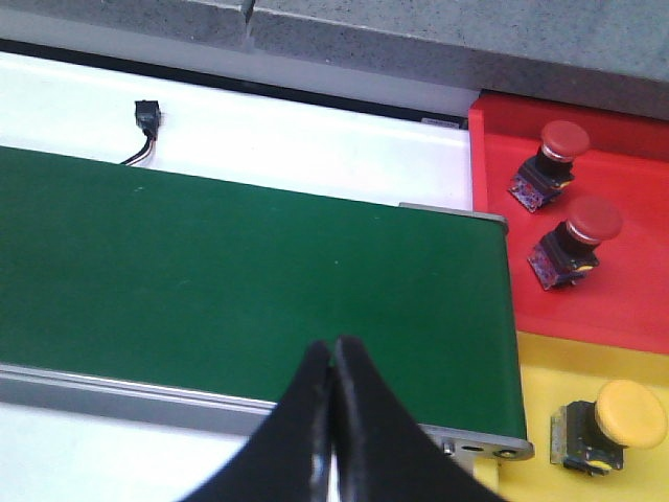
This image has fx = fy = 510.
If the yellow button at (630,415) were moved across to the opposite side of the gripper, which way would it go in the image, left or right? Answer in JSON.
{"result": "left"}

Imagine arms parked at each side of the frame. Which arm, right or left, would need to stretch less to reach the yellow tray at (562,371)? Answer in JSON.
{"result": "right"}

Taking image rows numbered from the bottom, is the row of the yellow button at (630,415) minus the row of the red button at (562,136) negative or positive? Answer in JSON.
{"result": "negative"}

